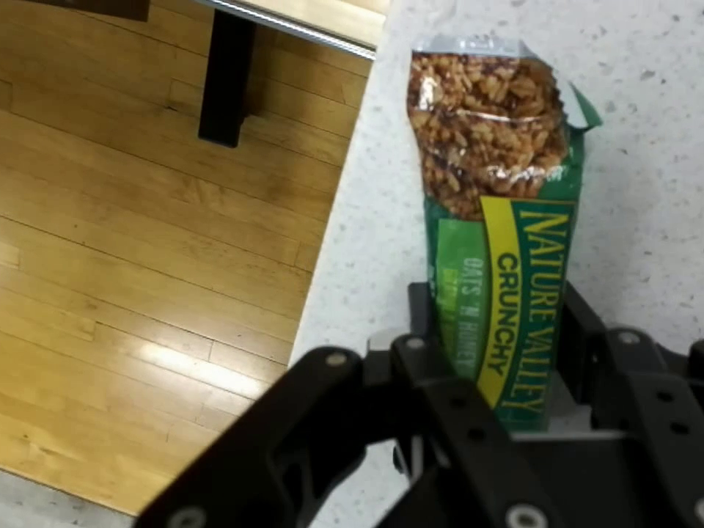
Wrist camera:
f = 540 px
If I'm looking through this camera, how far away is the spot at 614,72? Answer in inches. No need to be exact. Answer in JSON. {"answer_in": 6}
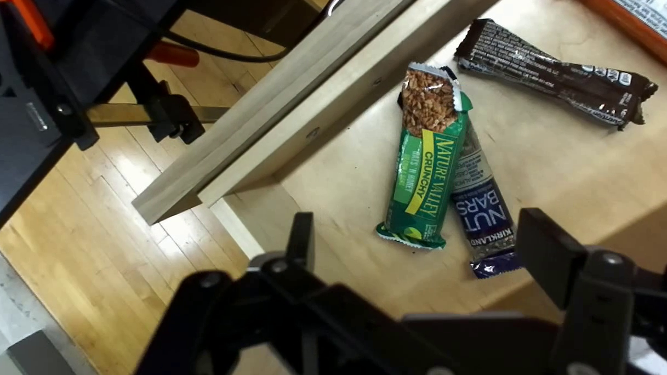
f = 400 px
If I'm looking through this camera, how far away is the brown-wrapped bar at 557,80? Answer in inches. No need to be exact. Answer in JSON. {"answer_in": 10}
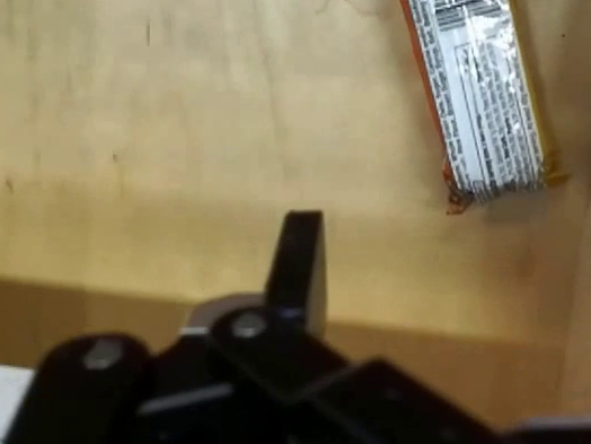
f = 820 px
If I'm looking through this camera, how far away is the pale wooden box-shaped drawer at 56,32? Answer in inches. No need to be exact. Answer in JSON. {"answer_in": 13}
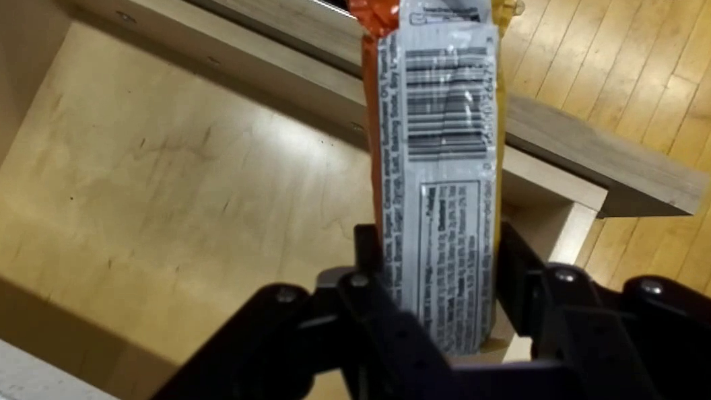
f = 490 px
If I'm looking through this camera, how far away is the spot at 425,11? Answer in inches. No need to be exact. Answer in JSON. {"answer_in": 5}
